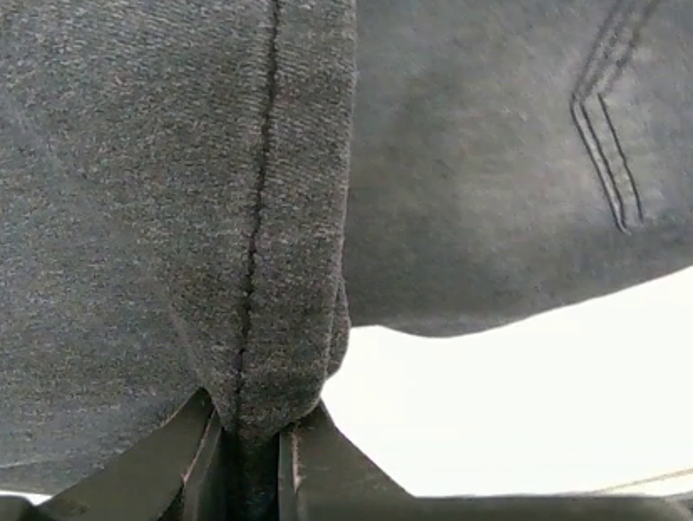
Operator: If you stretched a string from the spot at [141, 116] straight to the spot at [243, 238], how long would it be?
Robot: The straight-line distance between the spot at [141, 116] and the spot at [243, 238] is 2.7 cm.
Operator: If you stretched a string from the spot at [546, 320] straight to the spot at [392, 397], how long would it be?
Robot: The straight-line distance between the spot at [546, 320] and the spot at [392, 397] is 8.2 cm.
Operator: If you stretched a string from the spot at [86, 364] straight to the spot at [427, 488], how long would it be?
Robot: The straight-line distance between the spot at [86, 364] and the spot at [427, 488] is 25.3 cm.
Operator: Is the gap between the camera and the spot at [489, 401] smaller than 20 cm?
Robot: Nope
